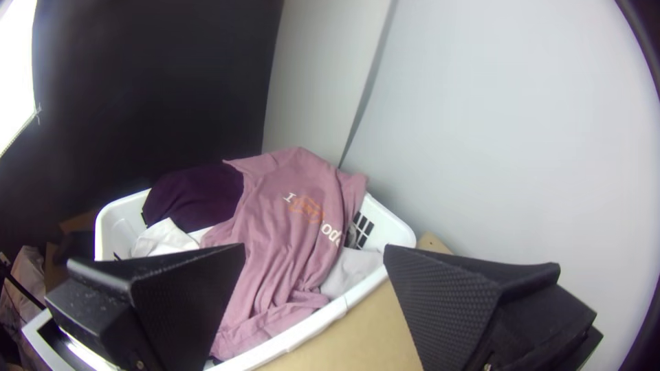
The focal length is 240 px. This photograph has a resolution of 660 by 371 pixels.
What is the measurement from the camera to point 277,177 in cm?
57.3

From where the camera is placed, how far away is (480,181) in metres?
0.458

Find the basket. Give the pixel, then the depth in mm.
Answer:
[343,301], 309 mm

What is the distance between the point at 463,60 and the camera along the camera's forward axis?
40.7 cm

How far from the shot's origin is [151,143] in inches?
32.78

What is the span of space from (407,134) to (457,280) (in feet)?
1.998

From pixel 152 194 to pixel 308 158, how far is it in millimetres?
396

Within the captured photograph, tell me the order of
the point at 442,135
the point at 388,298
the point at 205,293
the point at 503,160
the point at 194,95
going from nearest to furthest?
the point at 205,293 → the point at 388,298 → the point at 503,160 → the point at 442,135 → the point at 194,95

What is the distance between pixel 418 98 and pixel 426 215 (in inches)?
12.55

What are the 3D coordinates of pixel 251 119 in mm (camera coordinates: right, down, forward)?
(-314, -358, 1135)

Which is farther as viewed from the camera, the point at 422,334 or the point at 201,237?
the point at 201,237

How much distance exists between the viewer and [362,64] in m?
0.641

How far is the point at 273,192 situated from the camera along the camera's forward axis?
54.2 centimetres

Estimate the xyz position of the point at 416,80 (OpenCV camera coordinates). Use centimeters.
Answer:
(26.8, -28.4, 52.4)

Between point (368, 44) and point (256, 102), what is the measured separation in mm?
666

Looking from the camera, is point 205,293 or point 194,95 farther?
point 194,95

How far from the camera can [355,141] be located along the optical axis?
75.9 centimetres

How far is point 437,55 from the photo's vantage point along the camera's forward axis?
0.453 metres
